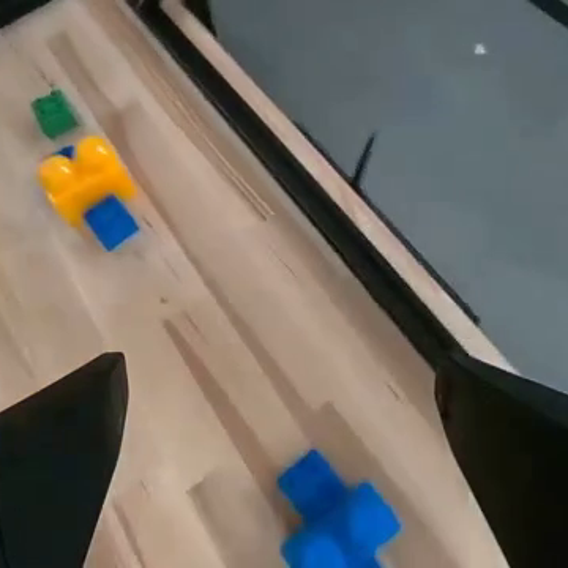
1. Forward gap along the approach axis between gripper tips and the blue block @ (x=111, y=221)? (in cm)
30.6
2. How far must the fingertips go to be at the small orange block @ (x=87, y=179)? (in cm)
33.8
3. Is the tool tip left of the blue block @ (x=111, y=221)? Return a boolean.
false
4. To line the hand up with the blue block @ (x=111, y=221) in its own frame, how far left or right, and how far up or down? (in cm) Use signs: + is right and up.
(-11.3, -4.0)
